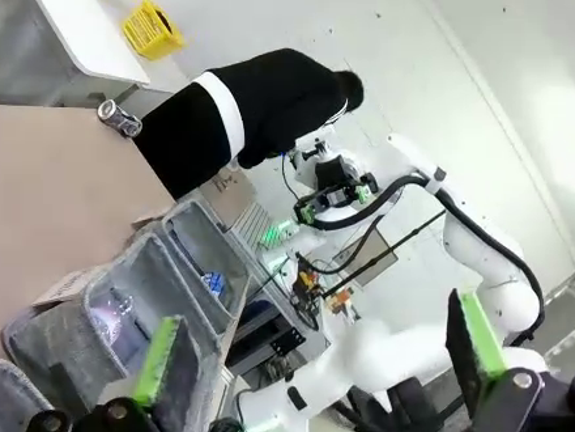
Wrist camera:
Is distance camera to point (67, 15) smaller than 60 centimeters? (yes/no)
Answer:
no
Is distance camera to point (153, 407) smaller than 20 centimeters? (yes/no)
Answer:
yes
Is distance camera to point (307, 32) smaller than 100 centimeters? (yes/no)
Answer:
no
